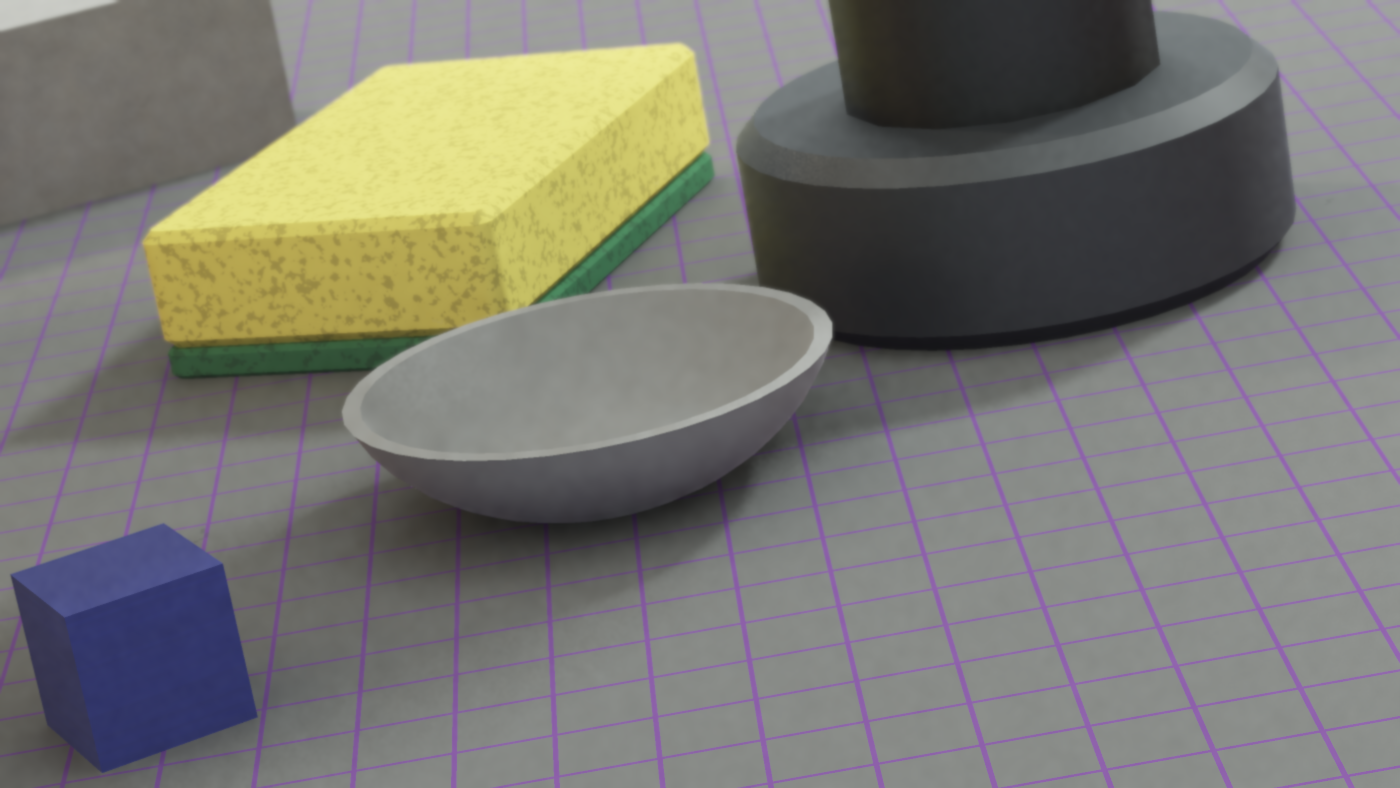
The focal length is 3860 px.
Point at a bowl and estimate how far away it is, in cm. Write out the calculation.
Location: (592, 397)
Endpoints: (367, 452), (823, 361)
Apparent size = sqrt((823 - 367)^2 + (452 - 361)^2) = 465 px
Physical size: about 7.4 cm
Distance = focal length * physical size / apparent size = 3860 * 7.4 / 465 = 61.4 cm
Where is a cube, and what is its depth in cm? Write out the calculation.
Location: (134, 646)
Endpoints: (102, 544), (170, 748)
Apparent size = sqrt((170 - 102)^2 + (748 - 544)^2) = 215 px
Physical size: about 3.3 cm
Distance = focal length * physical size / apparent size = 3860 * 3.3 / 215 = 59.2 cm
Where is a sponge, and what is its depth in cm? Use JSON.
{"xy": [429, 209], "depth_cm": 70.0}
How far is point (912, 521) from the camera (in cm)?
59.3
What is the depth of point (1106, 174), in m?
0.651
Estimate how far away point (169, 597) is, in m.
0.553
